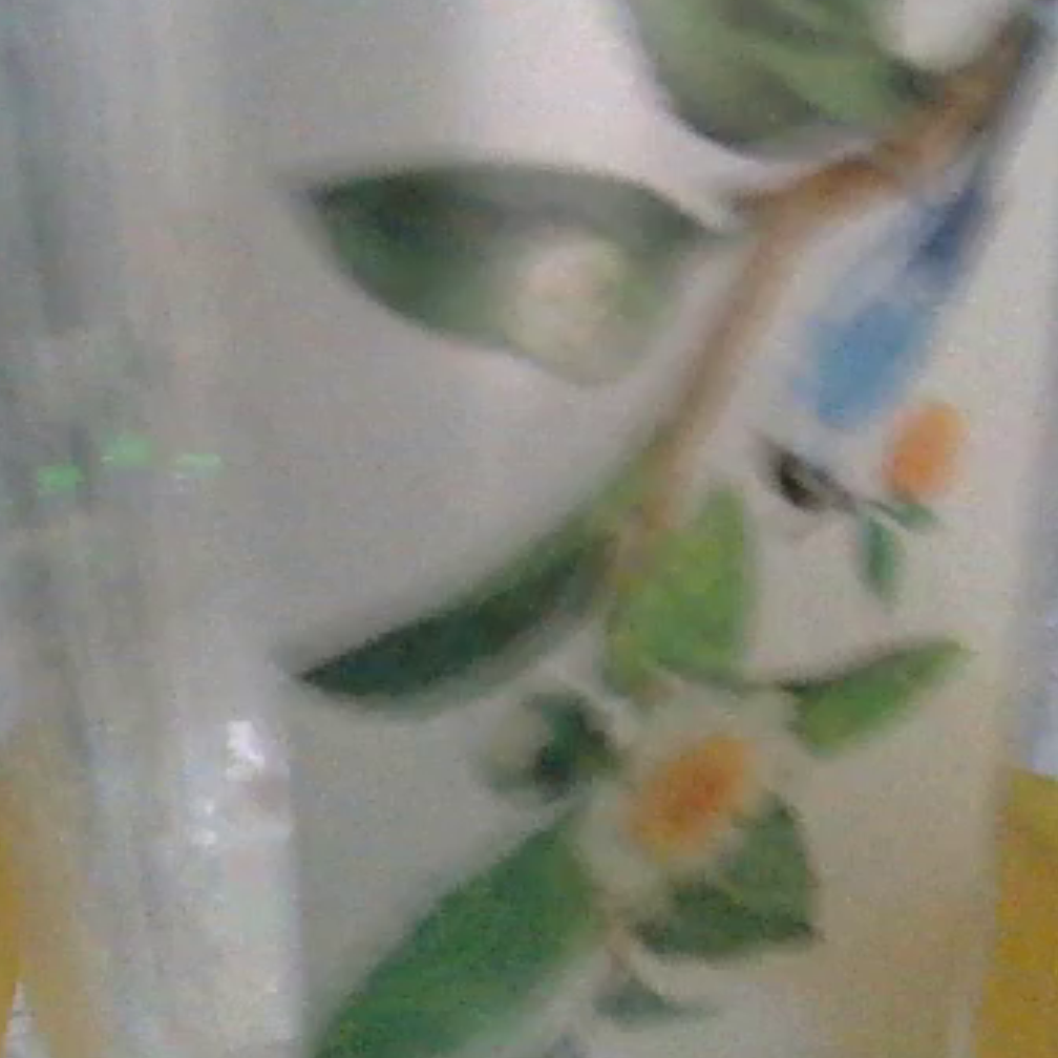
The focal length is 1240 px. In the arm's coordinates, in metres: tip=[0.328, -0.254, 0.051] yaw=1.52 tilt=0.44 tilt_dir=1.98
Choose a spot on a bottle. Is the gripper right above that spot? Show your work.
Bottle: pixel (505, 442)
Going straight down, the gripper lands at: (473, 844)
Gap right in the picture ~ -0.008 m (measured parallel to the ground, though from here the point appears right of the landing spot)
Gap up in the picture ~ 0.040 m
Picture right, in the arm's axes = (cos(yaw), sin(yaw)) = (cos(1.52), sin(1.52)) = (0.051, 0.999)
Picture up, in the arm's axes = (-sin(yaw), cos(yaw)) = (-0.999, 0.051)
Move = gap right * picture right + gap up * picture up = -0.008 * (0.051, 0.999) + 0.040 * (-0.999, 0.051) = (-0.040, -0.006) m
Goal = tip + move = (0.328, -0.254) + (-0.040, -0.006) = (0.288, -0.260) m
Distance to move = sqrt((-0.040)**2 + (-0.006)**2) = 0.040 m
Lined up (within 0.02 m)? 0.040 >= 0.02, so no
